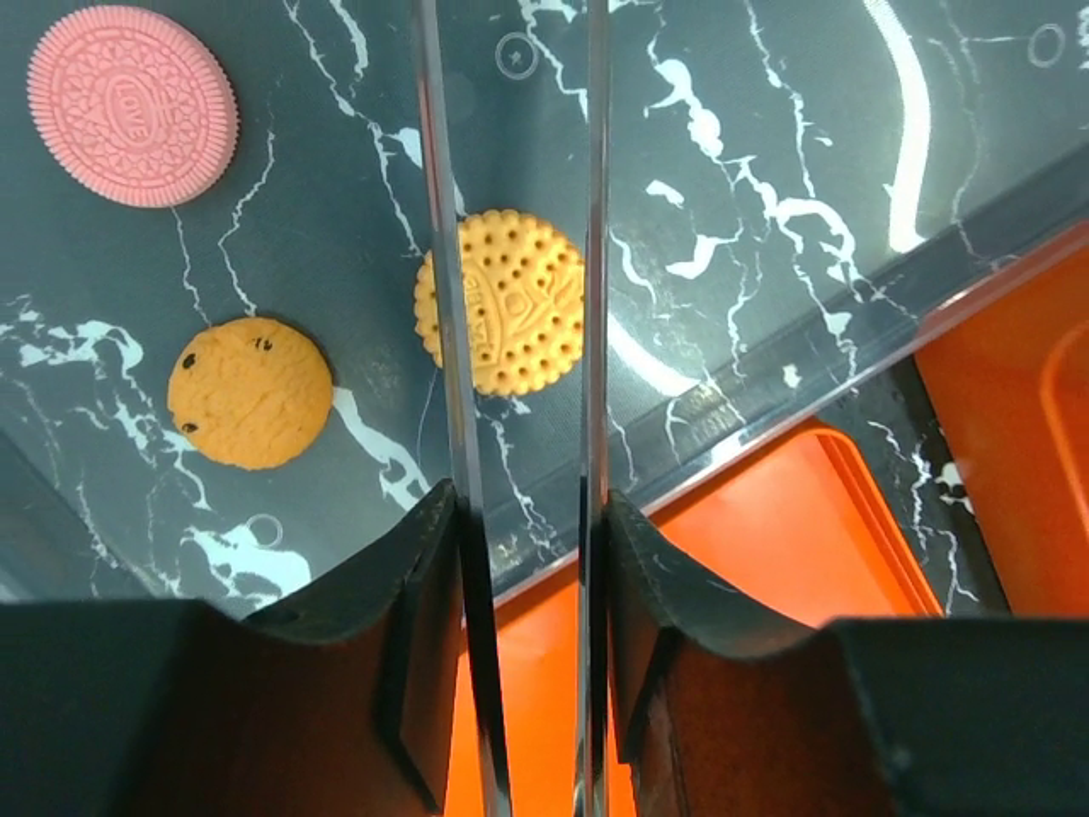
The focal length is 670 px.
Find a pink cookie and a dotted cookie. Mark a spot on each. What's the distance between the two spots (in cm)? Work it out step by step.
Pink cookie: pixel (131, 108), depth ≈ 15.7 cm
Dotted cookie: pixel (501, 300), depth ≈ 17.2 cm
Gap across the image ≈ 9.8 cm
Depth gap = 17.2 - 15.7 = 1.5 cm
Straight-line distance = √(gap across the image² + depth gap²) = √(9.8² + 1.5²) = 9.9 cm
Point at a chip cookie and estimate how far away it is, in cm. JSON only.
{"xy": [250, 390], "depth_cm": 17.7}
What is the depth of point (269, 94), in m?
0.167
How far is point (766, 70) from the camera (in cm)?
17.9
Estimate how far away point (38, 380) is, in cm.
17.9
